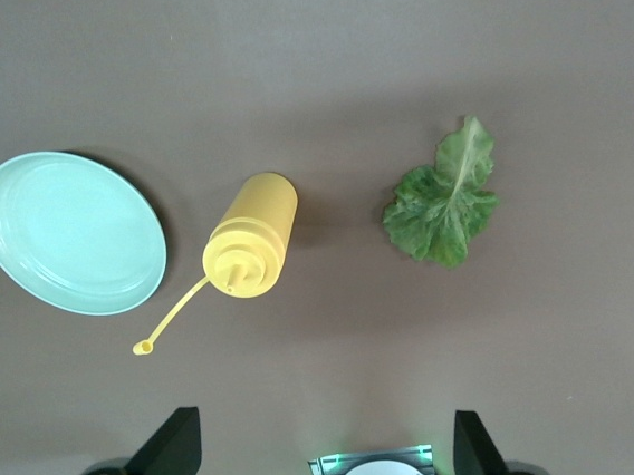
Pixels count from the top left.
Need to align with the lettuce leaf: what's my horizontal and vertical correction, in centimeters? Roughly is fine. Answer in a sentence.
The end effector points straight at the lettuce leaf after shifting 11 cm right and 9 cm up.
Would moving the gripper 20 cm in its pointing direction leave it still before the lettuce leaf? Return a boolean.
true
